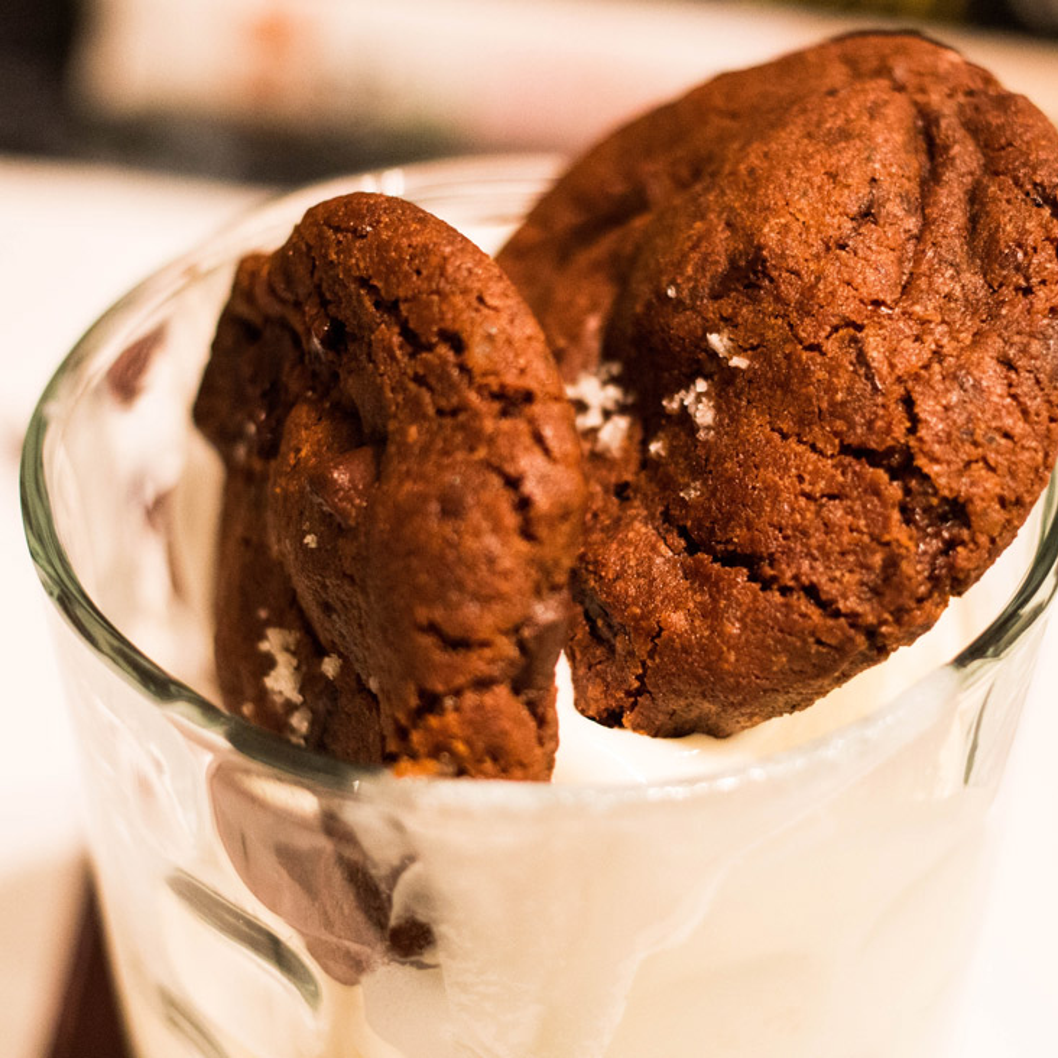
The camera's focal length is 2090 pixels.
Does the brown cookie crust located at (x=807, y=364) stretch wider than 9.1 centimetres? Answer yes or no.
No.

